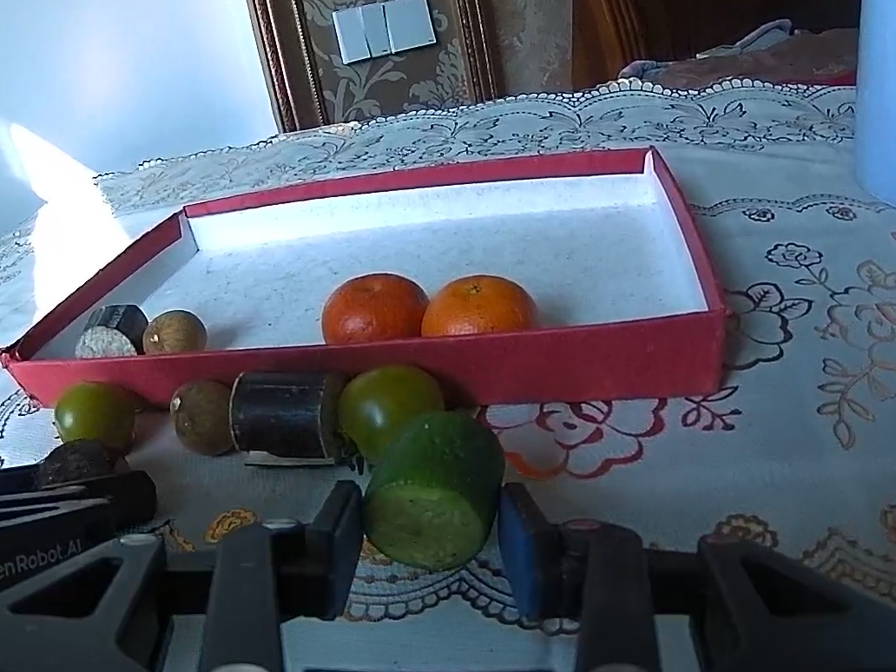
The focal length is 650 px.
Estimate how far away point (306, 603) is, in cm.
9.5
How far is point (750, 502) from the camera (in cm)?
16.4
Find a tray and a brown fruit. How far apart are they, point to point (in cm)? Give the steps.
Tray: pixel (595, 233), depth ≈ 33.2 cm
Brown fruit: pixel (199, 409), depth ≈ 22.4 cm
Offset in the image plane ≈ 19.0 cm
Depth offset = 33.2 - 22.4 = 10.8 cm
Straight-line distance = √(offset in the image plane² + depth offset²) = √(19.0² + 10.8²) = 21.9 cm
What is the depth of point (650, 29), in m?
1.141
